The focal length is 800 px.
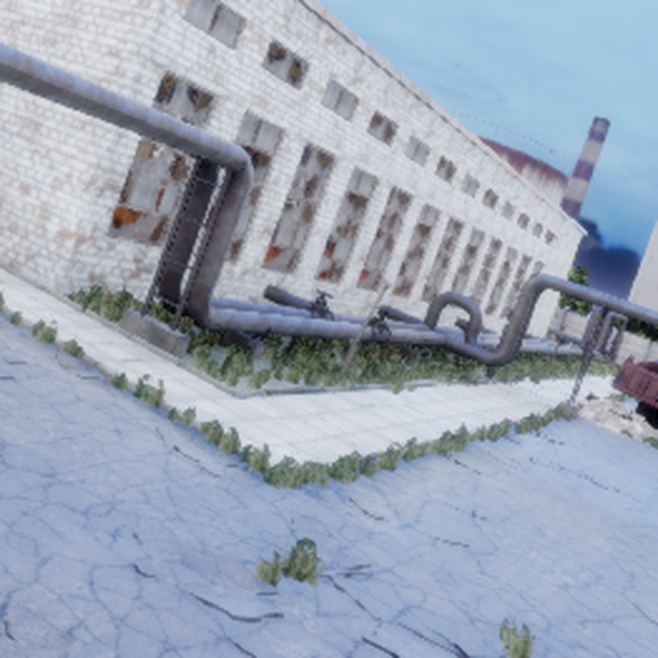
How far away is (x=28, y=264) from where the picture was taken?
71.9 ft

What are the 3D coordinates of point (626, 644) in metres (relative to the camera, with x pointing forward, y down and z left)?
(13.80, 4.50, -4.28)

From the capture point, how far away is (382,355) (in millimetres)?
31829

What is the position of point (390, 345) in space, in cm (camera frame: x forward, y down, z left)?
(3273, 41, -223)

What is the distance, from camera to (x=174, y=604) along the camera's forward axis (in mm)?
9189

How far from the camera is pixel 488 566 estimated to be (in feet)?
47.8

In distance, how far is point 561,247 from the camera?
7242 cm

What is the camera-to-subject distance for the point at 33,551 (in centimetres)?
891

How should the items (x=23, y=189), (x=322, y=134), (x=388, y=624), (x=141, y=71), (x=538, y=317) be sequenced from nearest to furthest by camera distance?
(x=388, y=624)
(x=141, y=71)
(x=23, y=189)
(x=322, y=134)
(x=538, y=317)

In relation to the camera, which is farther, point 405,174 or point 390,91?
point 405,174

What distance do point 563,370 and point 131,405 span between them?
47207 millimetres

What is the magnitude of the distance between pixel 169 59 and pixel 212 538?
14952 mm

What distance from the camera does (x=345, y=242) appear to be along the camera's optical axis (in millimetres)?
37707

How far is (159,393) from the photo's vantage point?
602 inches

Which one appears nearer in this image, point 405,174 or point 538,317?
point 405,174

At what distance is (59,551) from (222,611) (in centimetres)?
190

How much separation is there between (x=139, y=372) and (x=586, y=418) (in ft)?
85.2

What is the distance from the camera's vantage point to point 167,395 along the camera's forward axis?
16.4m

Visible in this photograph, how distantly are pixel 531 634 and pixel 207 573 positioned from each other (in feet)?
16.5

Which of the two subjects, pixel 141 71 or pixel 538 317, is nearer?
pixel 141 71

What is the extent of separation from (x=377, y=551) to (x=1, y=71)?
955 cm

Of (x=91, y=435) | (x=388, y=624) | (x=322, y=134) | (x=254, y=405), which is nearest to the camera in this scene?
(x=388, y=624)

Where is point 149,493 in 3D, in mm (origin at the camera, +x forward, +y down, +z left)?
(11607, 2238, 2576)
